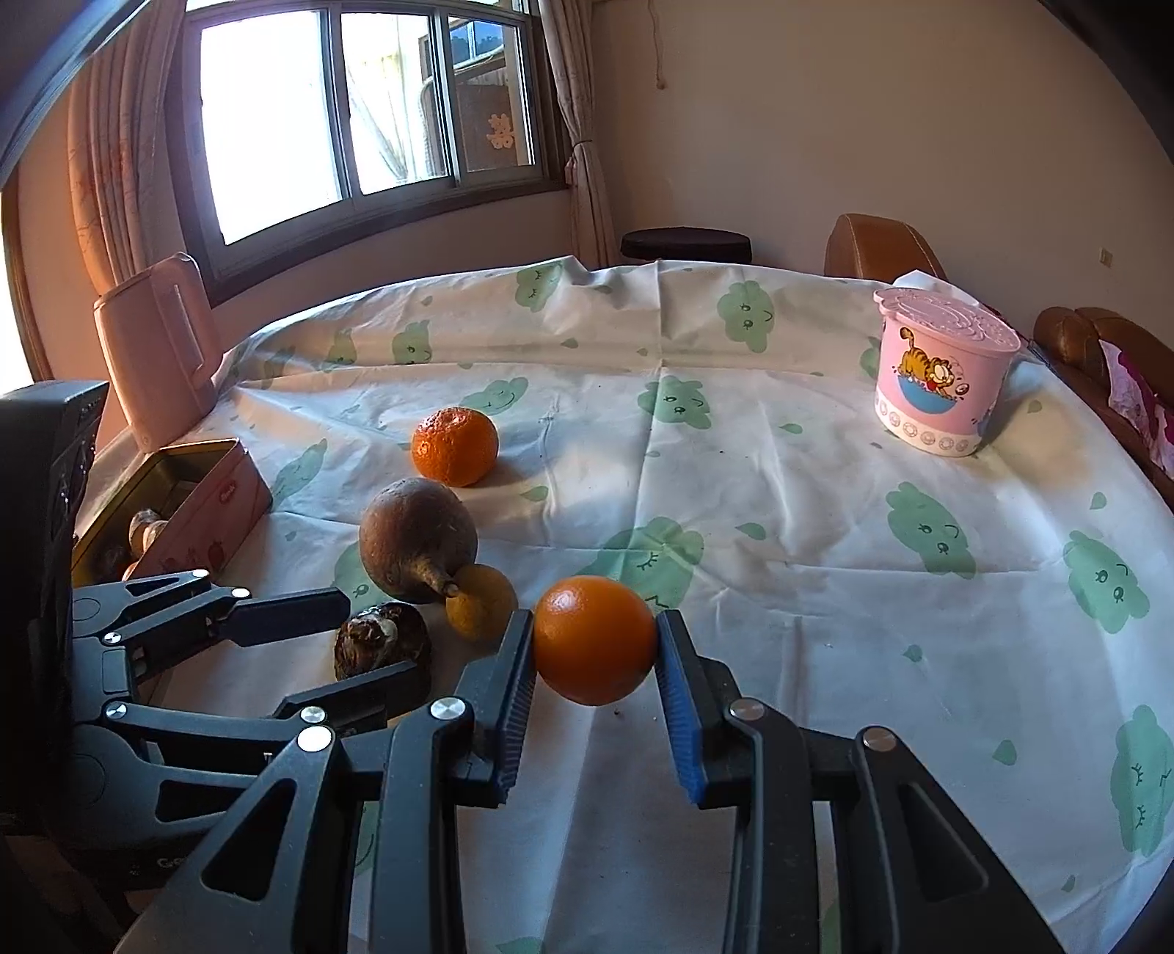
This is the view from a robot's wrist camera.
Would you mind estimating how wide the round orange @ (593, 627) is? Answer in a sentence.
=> The physical width of the round orange @ (593, 627) comes out to 3.0 cm.
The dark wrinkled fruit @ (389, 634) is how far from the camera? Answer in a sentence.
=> Along the camera's viewing axis, the dark wrinkled fruit @ (389, 634) is 13.8 cm out.
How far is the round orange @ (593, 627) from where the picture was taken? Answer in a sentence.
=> The round orange @ (593, 627) appears at a camera distance of 10.3 cm.
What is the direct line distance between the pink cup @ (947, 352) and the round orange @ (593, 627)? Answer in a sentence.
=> In the real scene, the pink cup @ (947, 352) and the round orange @ (593, 627) are separated by 23.6 cm, point to point.
